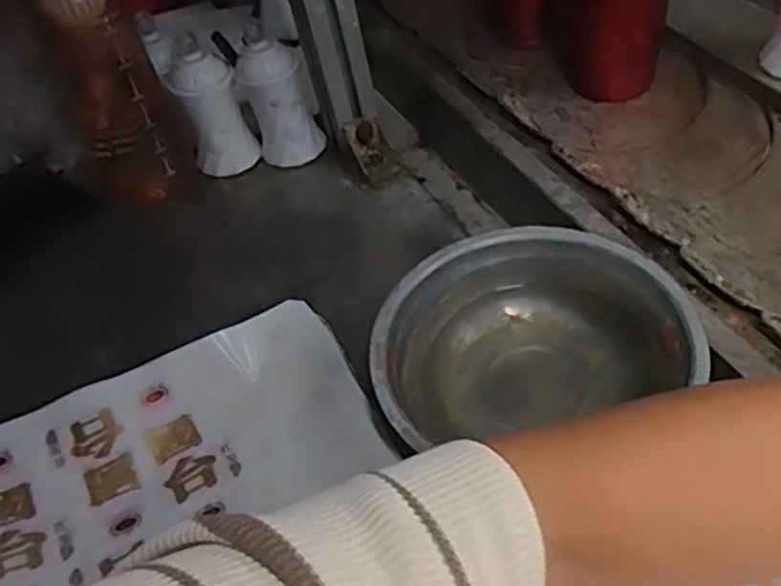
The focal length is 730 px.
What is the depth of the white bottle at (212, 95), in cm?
64.1
